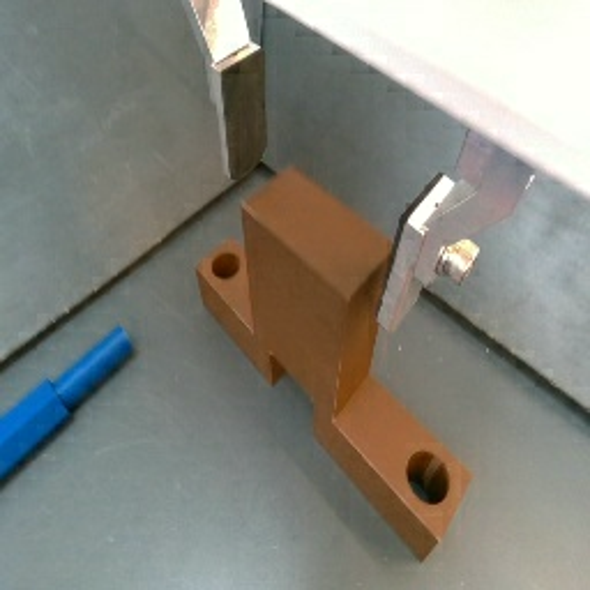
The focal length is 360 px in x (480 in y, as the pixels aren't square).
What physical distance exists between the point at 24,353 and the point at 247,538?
180 millimetres

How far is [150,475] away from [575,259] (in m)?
0.263

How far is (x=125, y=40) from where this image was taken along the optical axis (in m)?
0.273

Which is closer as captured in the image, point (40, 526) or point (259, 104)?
point (259, 104)

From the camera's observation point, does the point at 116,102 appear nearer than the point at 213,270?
No

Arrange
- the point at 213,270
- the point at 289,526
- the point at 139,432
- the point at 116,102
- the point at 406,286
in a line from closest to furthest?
the point at 406,286 → the point at 289,526 → the point at 139,432 → the point at 213,270 → the point at 116,102

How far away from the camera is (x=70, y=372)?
21.4cm

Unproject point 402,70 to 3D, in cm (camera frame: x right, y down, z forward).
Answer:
(2.3, -3.4, 7.2)

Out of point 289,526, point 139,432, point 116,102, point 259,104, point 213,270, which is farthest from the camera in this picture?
point 116,102

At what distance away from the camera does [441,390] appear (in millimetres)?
223

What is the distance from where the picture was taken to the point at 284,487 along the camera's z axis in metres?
0.196

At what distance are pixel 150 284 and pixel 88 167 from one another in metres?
0.077

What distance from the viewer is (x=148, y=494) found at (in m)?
0.195

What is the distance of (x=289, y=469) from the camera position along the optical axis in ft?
0.659

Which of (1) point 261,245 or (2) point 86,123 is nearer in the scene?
(1) point 261,245

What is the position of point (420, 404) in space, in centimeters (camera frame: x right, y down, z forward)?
(8.1, 4.9, 21.9)

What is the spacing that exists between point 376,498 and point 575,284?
0.501 ft

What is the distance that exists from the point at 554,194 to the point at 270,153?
0.220 meters

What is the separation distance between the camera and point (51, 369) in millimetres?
235

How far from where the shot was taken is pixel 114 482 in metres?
0.198

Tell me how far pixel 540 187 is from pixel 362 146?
12.2 centimetres

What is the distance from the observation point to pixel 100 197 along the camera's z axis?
0.264 m

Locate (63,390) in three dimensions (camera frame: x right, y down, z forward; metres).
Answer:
(-0.132, 0.041, 0.210)
